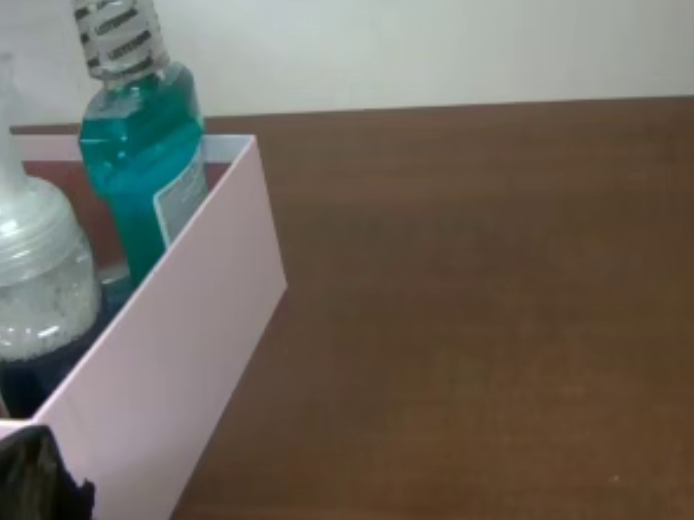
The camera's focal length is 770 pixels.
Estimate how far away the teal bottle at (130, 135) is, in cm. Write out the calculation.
Real size ≈ 5.4 cm
Edges: (78, 147), (201, 121)
Size in the image = √((201 − 78)² + (147 − 121)²) = 126 px
Depth = focal length × real size / size in the image = 770 × 5.4 / 126 = 33.0 cm
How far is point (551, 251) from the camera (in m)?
0.436
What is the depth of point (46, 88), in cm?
65.3
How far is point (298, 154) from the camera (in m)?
0.569
